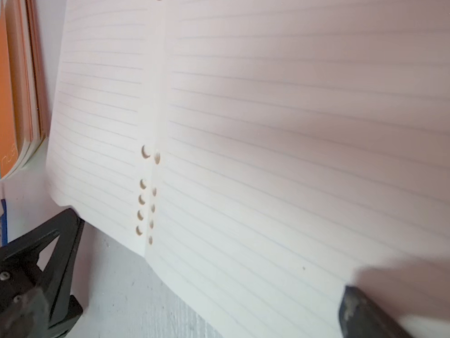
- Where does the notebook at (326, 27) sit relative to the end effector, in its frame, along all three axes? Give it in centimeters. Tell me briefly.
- About 4.2 cm right, 7.2 cm up and 4.2 cm forward.
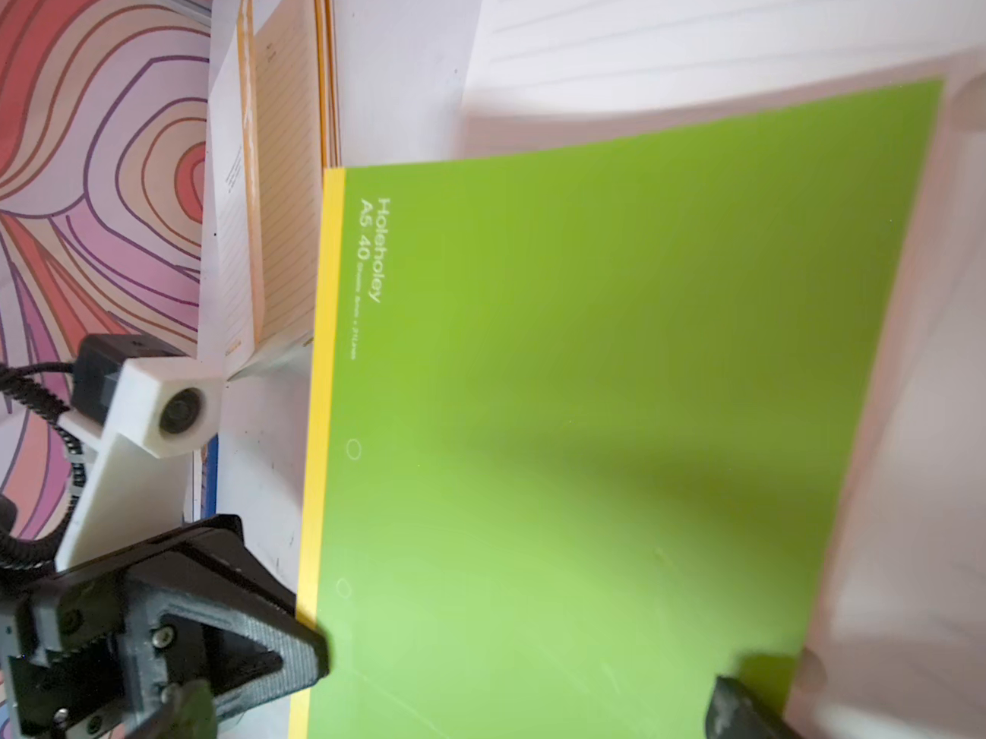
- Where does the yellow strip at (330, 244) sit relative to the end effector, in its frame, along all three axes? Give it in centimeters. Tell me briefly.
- About 4.8 cm left, 6.1 cm up and 11.3 cm forward.
